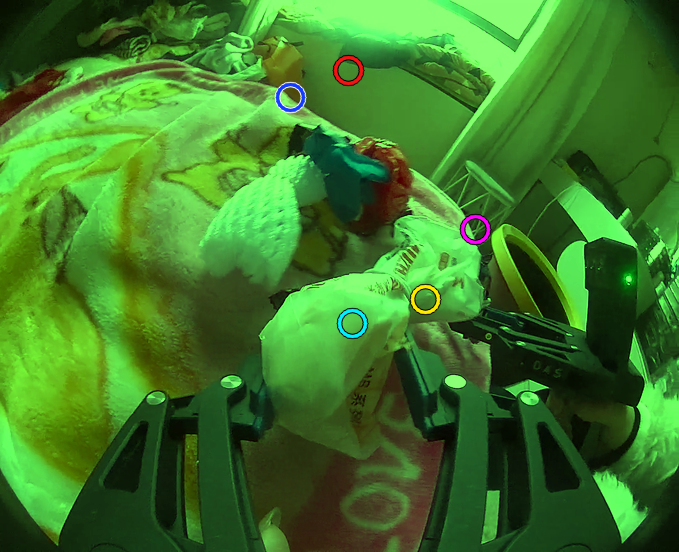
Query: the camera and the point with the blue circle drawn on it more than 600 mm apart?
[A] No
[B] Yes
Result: [B] Yes
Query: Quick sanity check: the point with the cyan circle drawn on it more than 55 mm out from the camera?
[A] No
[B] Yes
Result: [B] Yes
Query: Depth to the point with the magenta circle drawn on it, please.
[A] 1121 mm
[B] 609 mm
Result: [A] 1121 mm
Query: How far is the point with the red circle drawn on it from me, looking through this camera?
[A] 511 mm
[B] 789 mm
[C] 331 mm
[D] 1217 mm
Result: [D] 1217 mm
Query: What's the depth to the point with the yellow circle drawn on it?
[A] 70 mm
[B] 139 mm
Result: [B] 139 mm
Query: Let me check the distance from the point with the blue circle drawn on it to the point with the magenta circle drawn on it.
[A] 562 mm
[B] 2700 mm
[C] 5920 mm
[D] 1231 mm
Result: [D] 1231 mm
